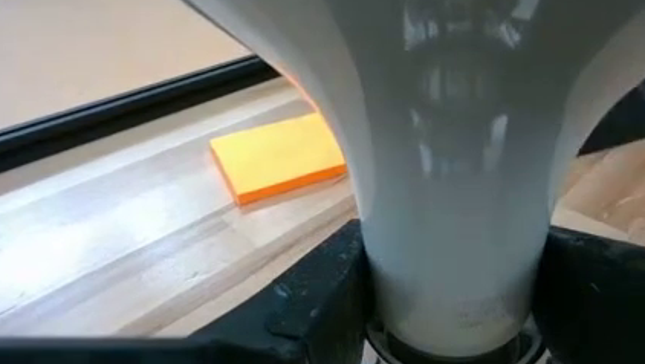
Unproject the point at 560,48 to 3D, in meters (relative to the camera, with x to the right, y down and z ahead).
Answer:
(0.028, -0.016, 0.054)

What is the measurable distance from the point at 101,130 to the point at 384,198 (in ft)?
1.07

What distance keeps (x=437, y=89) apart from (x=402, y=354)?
0.06 meters

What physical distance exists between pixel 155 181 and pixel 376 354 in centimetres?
23.2

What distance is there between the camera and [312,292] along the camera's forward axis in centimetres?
7.3

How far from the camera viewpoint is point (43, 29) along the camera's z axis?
57.1 centimetres

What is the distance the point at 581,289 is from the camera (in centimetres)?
7.6

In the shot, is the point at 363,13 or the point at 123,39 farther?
the point at 123,39

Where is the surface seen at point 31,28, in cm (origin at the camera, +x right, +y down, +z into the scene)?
(-31.7, -17.0, 58.0)

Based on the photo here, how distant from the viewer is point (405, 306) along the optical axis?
8.8 cm

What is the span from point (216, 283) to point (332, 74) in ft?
0.58

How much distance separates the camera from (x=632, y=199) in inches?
9.49

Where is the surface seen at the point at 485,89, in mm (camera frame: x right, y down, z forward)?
(20, -11, 58)

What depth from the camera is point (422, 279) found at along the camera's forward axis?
0.269 feet

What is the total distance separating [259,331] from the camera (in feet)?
0.21

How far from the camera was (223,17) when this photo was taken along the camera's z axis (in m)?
0.06

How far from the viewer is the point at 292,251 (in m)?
0.24

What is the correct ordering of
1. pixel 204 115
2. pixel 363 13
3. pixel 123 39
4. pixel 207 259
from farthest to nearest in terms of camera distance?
1. pixel 123 39
2. pixel 204 115
3. pixel 207 259
4. pixel 363 13

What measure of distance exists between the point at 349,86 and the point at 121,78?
0.41 metres

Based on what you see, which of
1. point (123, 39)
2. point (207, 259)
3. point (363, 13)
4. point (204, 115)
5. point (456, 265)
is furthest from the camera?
point (123, 39)

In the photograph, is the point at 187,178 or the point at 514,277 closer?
the point at 514,277

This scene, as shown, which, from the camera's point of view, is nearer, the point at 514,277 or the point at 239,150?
the point at 514,277
